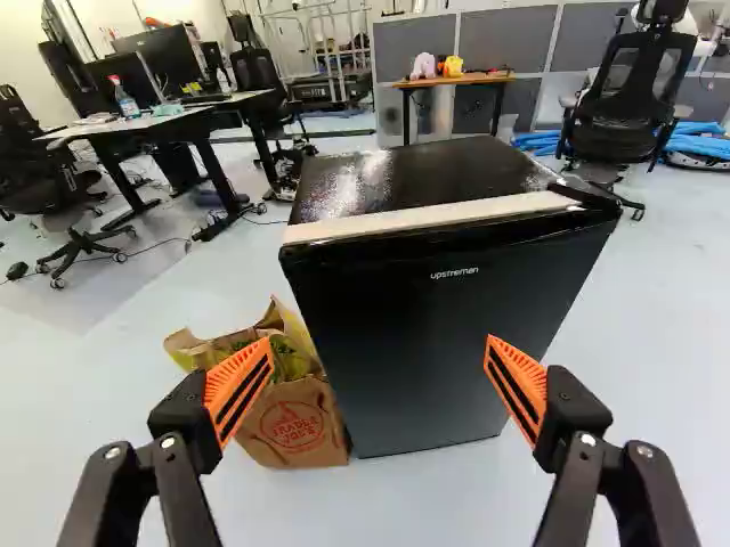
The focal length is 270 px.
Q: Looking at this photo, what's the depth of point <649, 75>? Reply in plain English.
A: From where the picture was taken, point <649, 75> is about 1.23 m away.
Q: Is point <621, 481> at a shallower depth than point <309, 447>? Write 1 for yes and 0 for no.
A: 1
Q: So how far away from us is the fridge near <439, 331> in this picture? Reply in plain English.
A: Measured from the camera, the fridge near <439, 331> is 0.47 m away.
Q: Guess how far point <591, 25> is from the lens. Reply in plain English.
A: Point <591, 25> appears at a camera distance of 2.14 m.
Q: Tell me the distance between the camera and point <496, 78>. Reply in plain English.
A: From the lens, point <496, 78> is about 2.25 m away.
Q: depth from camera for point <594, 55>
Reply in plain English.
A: The distance between the lens and point <594, 55> is 2.28 m.
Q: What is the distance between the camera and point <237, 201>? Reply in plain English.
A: Point <237, 201> appears at a camera distance of 2.16 m.
